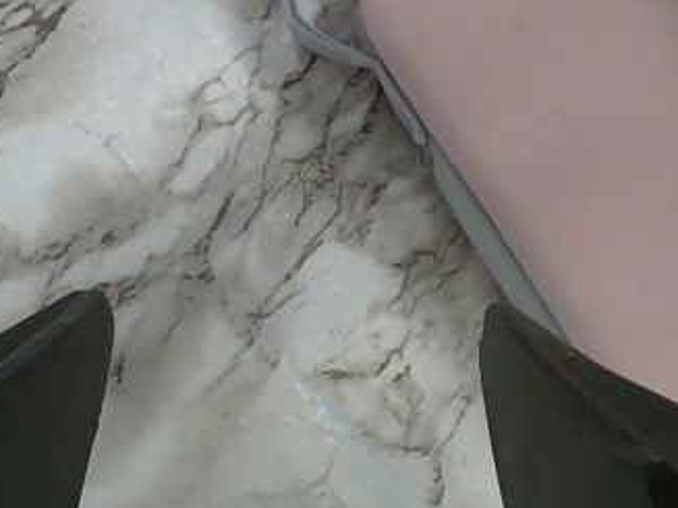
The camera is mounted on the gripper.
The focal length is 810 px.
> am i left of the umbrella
yes
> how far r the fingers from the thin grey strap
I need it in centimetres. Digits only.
12.6
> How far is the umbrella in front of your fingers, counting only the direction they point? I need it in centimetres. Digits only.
7.8
